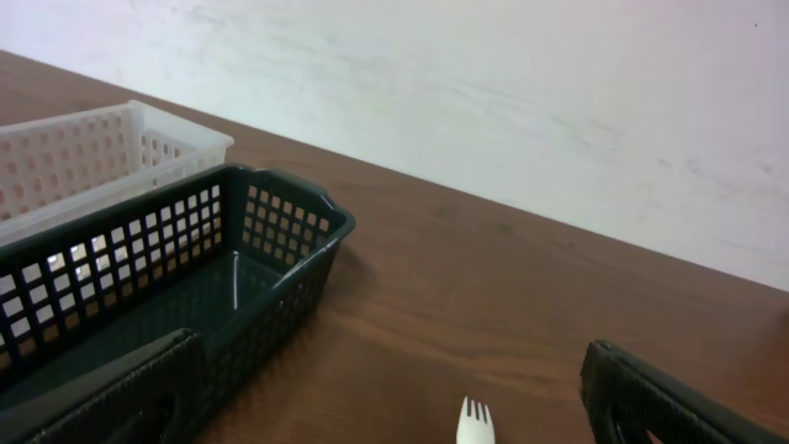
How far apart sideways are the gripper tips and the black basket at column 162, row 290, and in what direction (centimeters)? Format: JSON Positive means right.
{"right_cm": -18.2}
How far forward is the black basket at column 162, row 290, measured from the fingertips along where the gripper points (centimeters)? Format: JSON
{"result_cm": 18.9}
